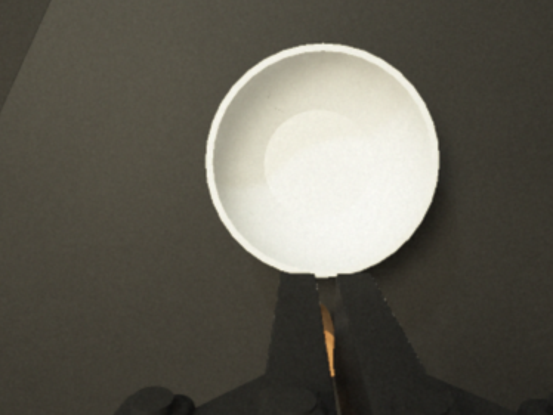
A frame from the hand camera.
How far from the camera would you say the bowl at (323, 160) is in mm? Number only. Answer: 300
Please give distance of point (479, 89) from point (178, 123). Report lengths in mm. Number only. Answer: 163
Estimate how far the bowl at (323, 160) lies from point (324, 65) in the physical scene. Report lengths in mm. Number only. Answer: 50
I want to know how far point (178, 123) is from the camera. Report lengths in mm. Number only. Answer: 305
